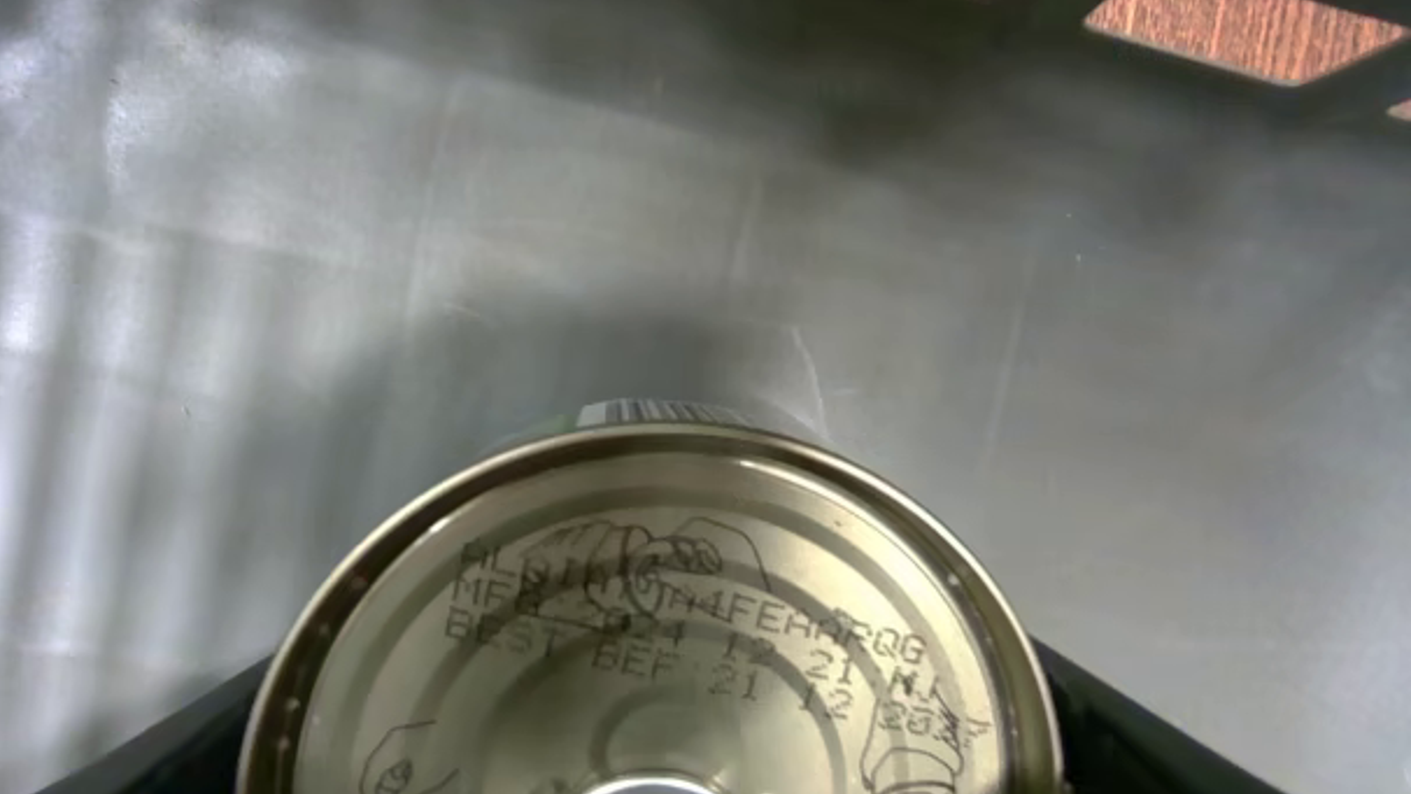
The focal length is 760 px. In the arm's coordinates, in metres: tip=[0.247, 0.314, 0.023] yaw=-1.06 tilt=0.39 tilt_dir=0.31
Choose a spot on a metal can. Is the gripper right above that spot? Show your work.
Metal can: pixel (655, 639)
Where the gripper would land: (659, 673)
Gap right in the picture ~ -0.002 m
Gap up in the picture ~ 0.014 m
Picture right, in the arm's axes = (cos(yaw), sin(yaw)) = (cos(-1.06), sin(-1.06)) = (0.489, -0.872)
Picture up, in the arm's axes = (-sin(yaw), cos(yaw)) = (0.872, 0.489)
Move = gap right * picture right + gap up * picture up = -0.002 * (0.489, -0.872) + 0.014 * (0.872, 0.489) = (0.011, 0.009) m
Target = tip + move = (0.247, 0.314) + (0.011, 0.009) = (0.258, 0.323) m
Length of the move = sqrt(0.011**2 + 0.009**2) = 0.014 m
Lined up (within 0.02 m)? 0.014 < 0.02, so yes
